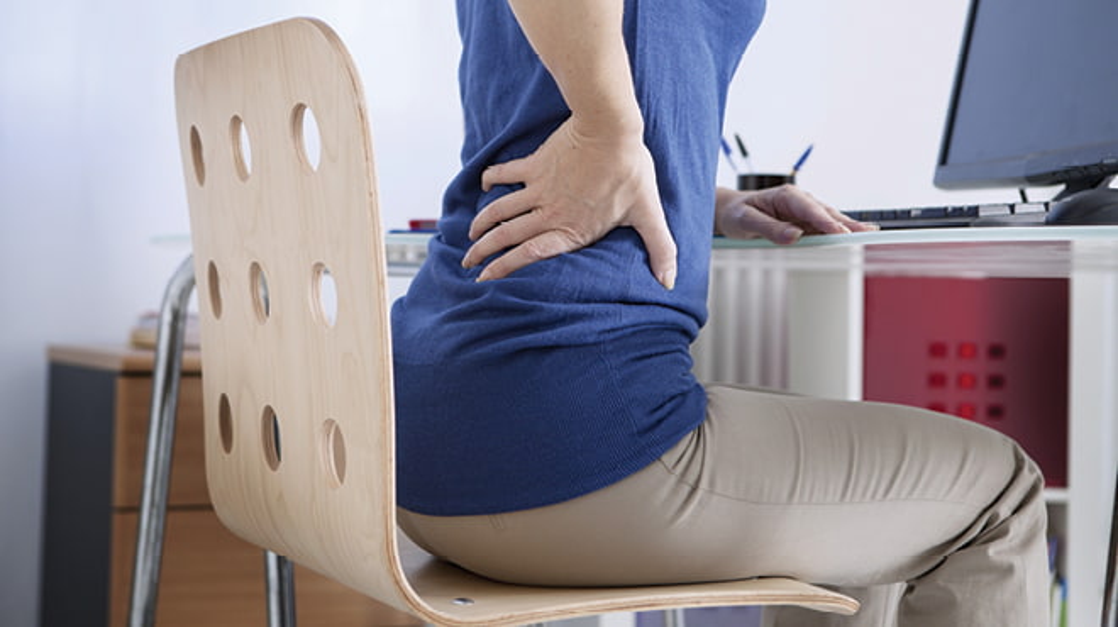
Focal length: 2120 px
the chair backrest at x=292, y=299 z-depth:
5.5 feet
which nearer the point at x=505, y=392 vs the red storage unit:
The point at x=505, y=392
the point at x=44, y=402 distance from viewpoint:
10.6 feet
the point at x=441, y=516 depth value:
5.5 feet
